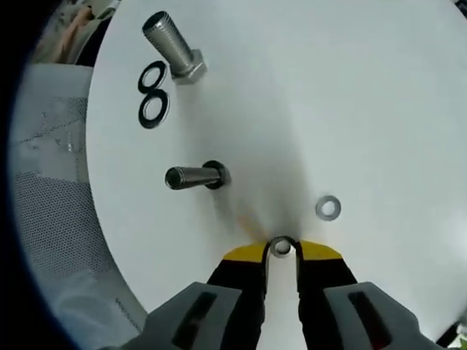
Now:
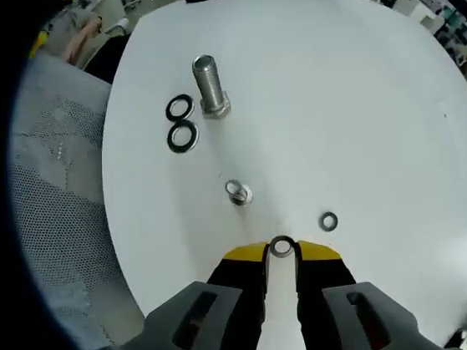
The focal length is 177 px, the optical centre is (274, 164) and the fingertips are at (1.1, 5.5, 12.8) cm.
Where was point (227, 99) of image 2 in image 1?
[200, 60]
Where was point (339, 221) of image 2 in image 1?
[342, 207]
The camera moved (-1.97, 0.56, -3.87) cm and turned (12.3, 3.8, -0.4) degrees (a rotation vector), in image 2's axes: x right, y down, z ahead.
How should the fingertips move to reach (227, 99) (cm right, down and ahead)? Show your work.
Same point in image 1: (200, 60)
Lens distortion: too large to triangulate
Depth: about 16.2 cm
Right of the camera: about -4.7 cm
Down from the camera: about -6.4 cm
From the fingertips = (right, down, depth) - fingertips = (-4.7, -6.4, 16.2) - (1.1, 5.5, 12.8) = (-5.8, -11.9, 3.4) cm
Between the fingers? no
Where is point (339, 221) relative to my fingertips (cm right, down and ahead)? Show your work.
Same point in image 1: (342, 207)
Lens distortion: small
Without the rotation = (342, 207) rotated by (-12.3, -3.8, 0.4) degrees = (333, 249)
Shift in y = 249 - 221 = 28 px
Pixels from centre = 249 - 164 = 85 px
Depth = (focal length * move down - pixels from centre * move ahead) / shift = (177 * 0.56 - 85 * (-3.87)) / 28 = (99.12 - (-328.95)) / 28 = 428.07 / 28 = 15.3 cm
Right of the camera: about 6.1 cm
Down from the camera: about 5.3 cm
From the fingertips = (right, down, depth) - fingertips = (6.1, 5.3, 15.3) - (1.1, 5.5, 12.8) = (5.0, -0.2, 2.5) cm
Between the fingers? no
